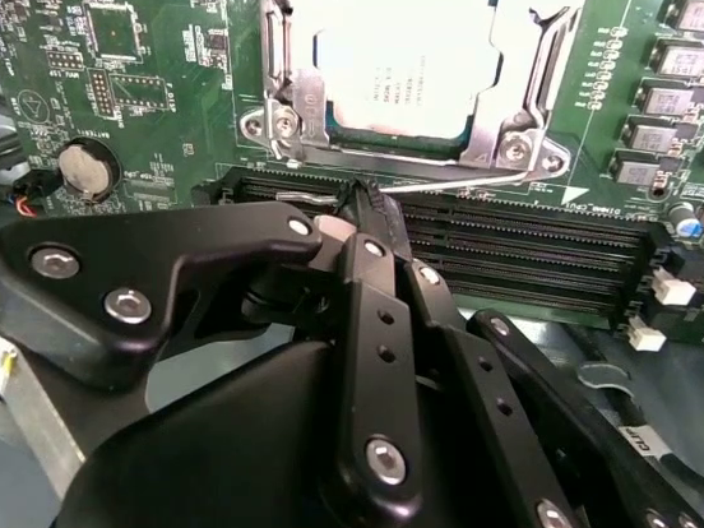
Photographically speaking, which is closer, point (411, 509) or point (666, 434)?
point (411, 509)

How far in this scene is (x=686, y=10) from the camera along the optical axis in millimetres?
120

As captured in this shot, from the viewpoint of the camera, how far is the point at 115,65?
16.1cm

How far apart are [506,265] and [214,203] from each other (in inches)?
4.03

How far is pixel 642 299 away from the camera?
163 millimetres

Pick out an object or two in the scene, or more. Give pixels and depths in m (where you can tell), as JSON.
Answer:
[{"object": "cpu", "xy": [410, 61], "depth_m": 0.137}, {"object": "green motherboard", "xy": [143, 84], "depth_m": 0.164}, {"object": "thin socket lever wire", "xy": [436, 185]}]

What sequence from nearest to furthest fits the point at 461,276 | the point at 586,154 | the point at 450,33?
1. the point at 450,33
2. the point at 586,154
3. the point at 461,276

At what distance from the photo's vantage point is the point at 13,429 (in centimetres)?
7.6

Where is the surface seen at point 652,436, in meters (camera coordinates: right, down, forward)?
(0.091, 0.052, 0.157)

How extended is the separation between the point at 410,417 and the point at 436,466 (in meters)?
0.01

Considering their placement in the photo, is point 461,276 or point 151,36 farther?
point 461,276

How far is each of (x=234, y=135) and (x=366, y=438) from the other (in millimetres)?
128

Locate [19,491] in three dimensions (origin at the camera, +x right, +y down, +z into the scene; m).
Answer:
(-0.088, 0.061, 0.131)

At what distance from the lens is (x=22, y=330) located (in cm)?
6.9

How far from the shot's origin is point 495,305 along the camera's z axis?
190 mm

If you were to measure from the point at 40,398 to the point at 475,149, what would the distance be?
0.413ft

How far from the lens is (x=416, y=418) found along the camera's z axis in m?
0.07

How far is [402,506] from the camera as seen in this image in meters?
0.06
